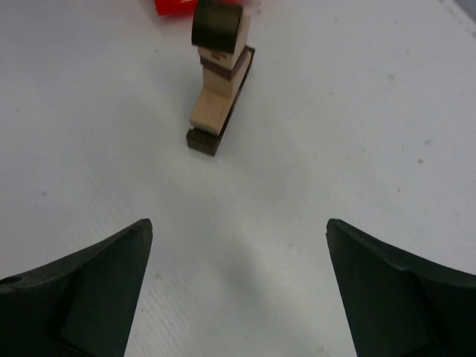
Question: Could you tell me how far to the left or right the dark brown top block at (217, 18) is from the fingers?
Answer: left 1.6 centimeters

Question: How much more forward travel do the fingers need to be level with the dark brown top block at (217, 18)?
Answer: 12.6 centimeters

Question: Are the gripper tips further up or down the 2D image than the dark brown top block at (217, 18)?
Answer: down

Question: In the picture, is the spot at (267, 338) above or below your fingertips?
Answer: below

